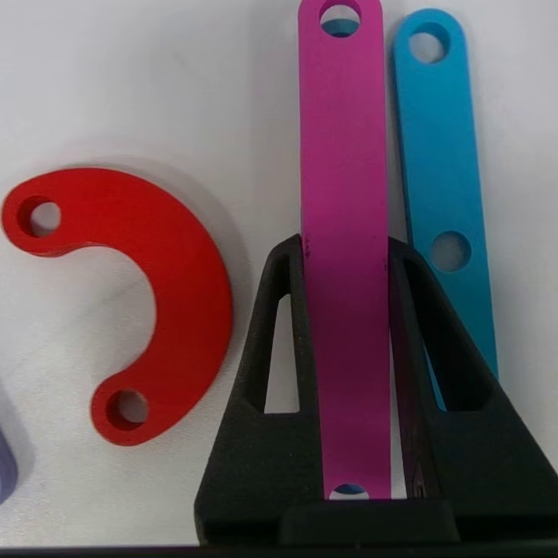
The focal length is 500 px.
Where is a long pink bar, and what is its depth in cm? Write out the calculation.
Pixel: (342, 60)
Opposite edges: (305, 250), (387, 248)
Apparent size = √((387 − 305)² + (250 − 248)²) = 82 px
True size ≈ 1.8 cm
Distance = focal length × true size / apparent size = 500 × 1.8 / 82 = 11.0 cm
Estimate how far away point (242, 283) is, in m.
0.127
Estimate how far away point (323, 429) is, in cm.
11.2
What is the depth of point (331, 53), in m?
0.108
